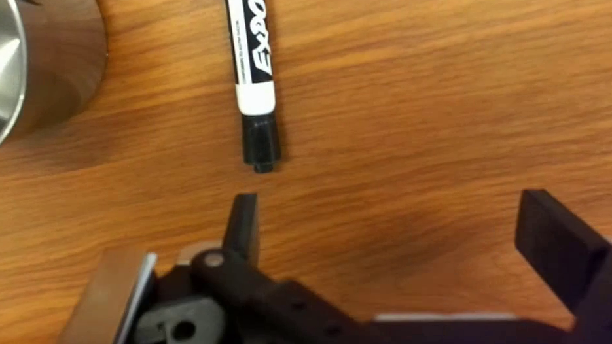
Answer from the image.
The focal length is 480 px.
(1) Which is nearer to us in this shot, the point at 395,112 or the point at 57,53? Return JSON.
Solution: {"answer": "point at 57,53"}
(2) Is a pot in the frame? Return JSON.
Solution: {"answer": true}
